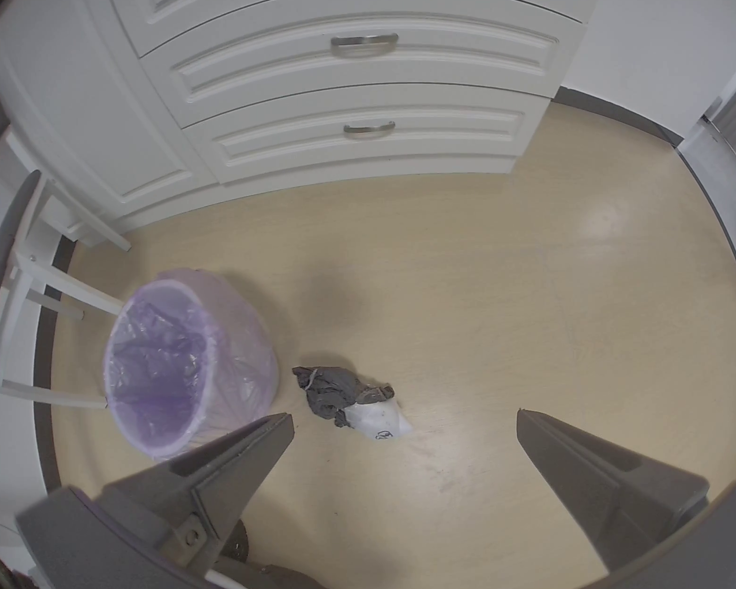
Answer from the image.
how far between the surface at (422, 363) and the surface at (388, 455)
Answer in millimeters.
188
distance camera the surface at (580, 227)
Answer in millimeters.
525
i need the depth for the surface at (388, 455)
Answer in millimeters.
405
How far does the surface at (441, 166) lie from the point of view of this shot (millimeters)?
578
